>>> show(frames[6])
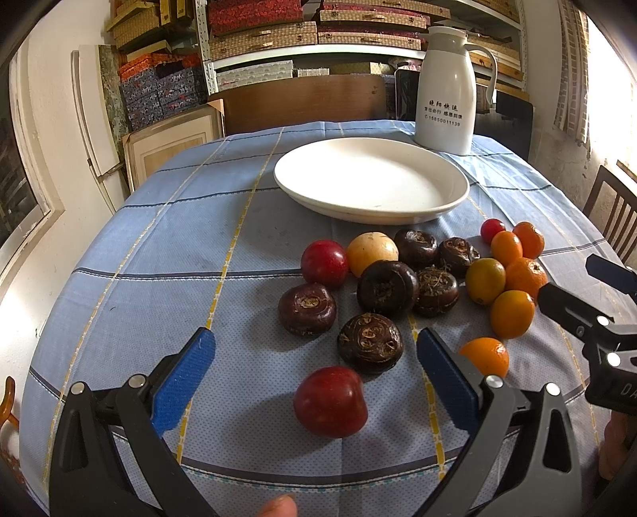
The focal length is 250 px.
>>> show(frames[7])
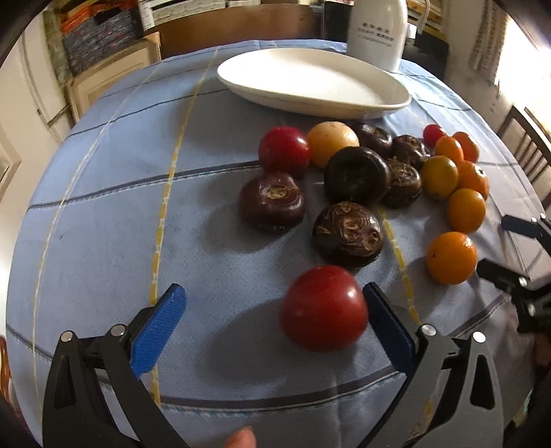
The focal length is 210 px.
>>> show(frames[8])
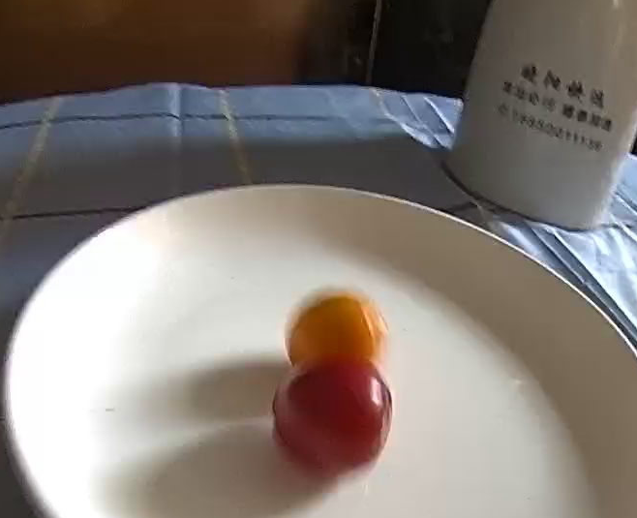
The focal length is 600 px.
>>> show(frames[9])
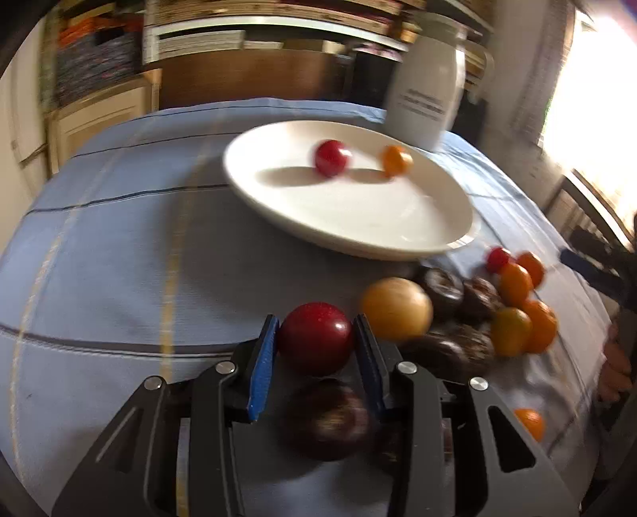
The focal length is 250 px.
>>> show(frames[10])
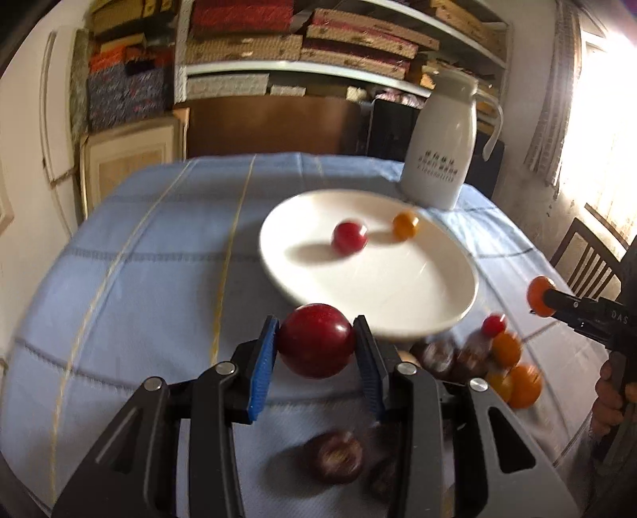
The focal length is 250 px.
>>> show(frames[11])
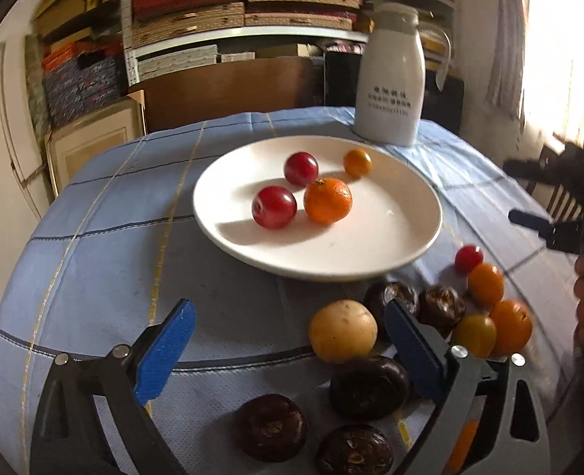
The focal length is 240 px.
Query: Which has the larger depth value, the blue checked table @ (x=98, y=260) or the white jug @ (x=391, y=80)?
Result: The white jug
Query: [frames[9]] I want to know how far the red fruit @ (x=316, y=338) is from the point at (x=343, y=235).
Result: 0.063 meters
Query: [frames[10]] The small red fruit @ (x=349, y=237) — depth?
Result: 0.267 meters
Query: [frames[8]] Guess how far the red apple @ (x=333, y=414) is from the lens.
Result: 0.180 meters
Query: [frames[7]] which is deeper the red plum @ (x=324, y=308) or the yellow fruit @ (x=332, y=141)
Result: The yellow fruit
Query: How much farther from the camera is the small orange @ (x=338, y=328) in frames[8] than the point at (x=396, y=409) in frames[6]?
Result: 0.090 meters
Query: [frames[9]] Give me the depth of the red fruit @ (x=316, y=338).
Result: 0.104 meters
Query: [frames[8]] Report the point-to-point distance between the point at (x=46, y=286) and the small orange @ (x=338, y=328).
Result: 0.113 meters
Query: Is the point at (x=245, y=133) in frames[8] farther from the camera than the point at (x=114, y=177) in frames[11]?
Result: Yes
